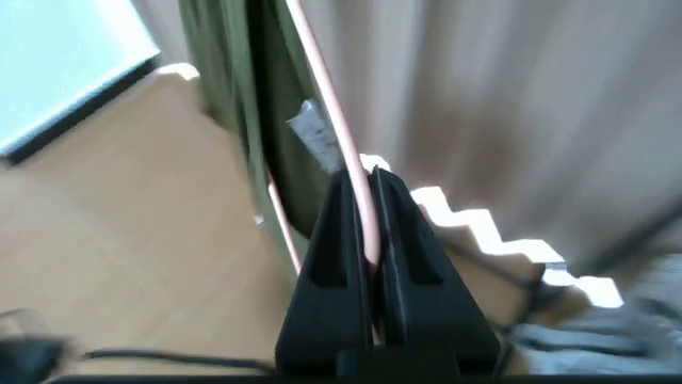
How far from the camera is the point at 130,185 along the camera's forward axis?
142.9cm

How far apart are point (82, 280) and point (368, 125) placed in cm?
115.0

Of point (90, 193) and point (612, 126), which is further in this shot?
point (90, 193)

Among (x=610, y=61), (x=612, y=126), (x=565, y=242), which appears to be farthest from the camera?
(x=565, y=242)

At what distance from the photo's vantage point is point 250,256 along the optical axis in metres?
1.21

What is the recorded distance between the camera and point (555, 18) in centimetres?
59.2

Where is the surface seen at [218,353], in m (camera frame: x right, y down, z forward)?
(-0.375, 0.482, 1.047)

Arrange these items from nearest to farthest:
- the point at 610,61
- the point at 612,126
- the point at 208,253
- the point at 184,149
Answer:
the point at 610,61
the point at 612,126
the point at 208,253
the point at 184,149

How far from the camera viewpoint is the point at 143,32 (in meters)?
1.61

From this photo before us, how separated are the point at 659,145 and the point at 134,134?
1811mm

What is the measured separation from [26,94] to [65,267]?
79.5 centimetres

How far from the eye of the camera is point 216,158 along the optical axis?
145.9cm

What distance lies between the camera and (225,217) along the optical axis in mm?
1302

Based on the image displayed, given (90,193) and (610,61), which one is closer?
(610,61)

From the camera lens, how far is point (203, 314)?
111.5 cm

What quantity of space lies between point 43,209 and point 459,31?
66.04 inches

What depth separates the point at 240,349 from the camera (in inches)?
41.21

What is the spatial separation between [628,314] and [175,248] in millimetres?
1272

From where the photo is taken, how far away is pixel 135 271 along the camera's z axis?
1.22 meters

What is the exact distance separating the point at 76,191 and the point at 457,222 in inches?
60.55

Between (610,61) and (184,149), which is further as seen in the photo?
(184,149)

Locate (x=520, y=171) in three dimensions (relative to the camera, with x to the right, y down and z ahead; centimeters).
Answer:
(43.2, -5.7, 84.6)

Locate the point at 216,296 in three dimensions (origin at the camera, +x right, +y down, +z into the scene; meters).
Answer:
(-0.415, 0.335, 1.143)
